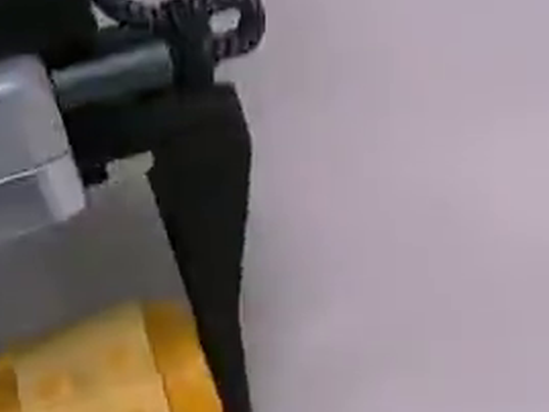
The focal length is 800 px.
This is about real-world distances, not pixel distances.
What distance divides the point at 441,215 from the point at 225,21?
111 millimetres

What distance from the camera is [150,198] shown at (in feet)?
0.869

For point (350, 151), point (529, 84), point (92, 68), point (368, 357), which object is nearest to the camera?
point (92, 68)

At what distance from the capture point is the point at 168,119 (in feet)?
0.571

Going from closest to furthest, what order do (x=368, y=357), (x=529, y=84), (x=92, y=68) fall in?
(x=92, y=68)
(x=368, y=357)
(x=529, y=84)

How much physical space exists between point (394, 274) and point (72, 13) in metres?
0.132

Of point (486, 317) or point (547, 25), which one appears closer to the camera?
point (486, 317)

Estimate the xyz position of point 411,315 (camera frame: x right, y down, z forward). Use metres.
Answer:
(0.043, 0.034, 0.245)

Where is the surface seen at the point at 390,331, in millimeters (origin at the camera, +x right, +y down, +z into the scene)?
(36, 39, 242)

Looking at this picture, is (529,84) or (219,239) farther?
(529,84)

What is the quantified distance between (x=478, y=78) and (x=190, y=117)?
15.9cm

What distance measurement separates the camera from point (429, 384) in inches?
9.18

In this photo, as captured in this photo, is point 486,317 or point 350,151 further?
point 350,151

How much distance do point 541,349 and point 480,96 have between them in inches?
3.96

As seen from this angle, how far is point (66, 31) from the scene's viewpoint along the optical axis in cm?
16.6

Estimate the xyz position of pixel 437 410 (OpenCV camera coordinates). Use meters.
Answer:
(0.048, 0.060, 0.228)

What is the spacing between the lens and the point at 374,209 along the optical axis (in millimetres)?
266

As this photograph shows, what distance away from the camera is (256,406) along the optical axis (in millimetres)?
228

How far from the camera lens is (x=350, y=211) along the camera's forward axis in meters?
0.265

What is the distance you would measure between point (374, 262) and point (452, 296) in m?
0.027

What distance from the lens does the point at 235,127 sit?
0.586 feet

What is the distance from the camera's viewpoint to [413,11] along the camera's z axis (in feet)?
1.039

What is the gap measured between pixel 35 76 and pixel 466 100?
18.6 cm
